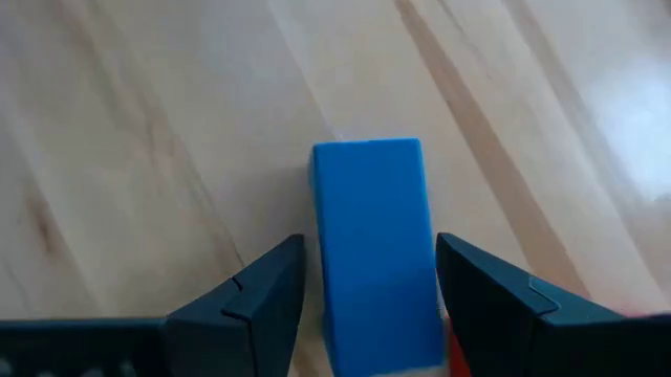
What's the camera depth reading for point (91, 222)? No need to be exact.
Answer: ~11 centimeters
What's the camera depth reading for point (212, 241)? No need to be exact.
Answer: ~11 centimeters
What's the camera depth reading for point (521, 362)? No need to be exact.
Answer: ~6 centimeters
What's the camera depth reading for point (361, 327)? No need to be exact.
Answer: ~9 centimeters
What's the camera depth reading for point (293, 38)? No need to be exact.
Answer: ~12 centimeters
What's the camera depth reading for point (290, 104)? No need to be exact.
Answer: ~12 centimeters
